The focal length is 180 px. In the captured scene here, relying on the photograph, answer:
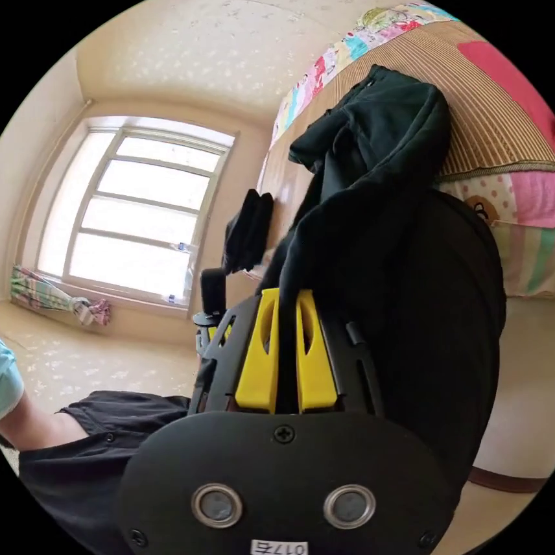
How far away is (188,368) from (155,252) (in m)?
1.187

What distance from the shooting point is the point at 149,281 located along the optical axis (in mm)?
1569

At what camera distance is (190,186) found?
5.804 feet

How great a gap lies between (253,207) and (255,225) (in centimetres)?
10.2

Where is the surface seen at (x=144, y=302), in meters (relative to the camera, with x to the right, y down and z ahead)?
(-1.233, 0.204, 1.419)

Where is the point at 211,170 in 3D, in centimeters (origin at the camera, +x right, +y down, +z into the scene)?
(-77.6, -126.8, 188.5)

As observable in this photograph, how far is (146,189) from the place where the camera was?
155.8 centimetres

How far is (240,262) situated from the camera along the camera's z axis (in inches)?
35.02

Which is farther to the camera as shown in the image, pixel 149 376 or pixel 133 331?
pixel 133 331

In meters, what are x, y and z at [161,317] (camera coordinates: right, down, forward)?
(-1.075, 0.345, 1.459)

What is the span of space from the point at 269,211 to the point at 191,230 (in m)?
1.221

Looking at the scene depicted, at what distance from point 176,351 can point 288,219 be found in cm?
143.4

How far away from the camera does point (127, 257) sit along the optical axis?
4.875 ft

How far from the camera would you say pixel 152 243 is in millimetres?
1591

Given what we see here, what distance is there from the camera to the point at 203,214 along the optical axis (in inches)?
68.29

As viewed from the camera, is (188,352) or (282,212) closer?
(282,212)

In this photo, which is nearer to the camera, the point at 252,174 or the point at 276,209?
the point at 276,209

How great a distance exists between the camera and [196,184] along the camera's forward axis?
179.4 cm

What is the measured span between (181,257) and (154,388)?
50.09 inches

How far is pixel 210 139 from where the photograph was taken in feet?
5.859

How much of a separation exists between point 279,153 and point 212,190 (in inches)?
37.39
